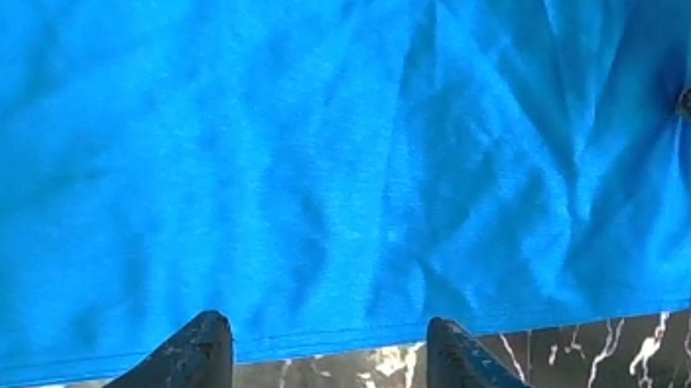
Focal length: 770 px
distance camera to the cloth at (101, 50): 0.237 m
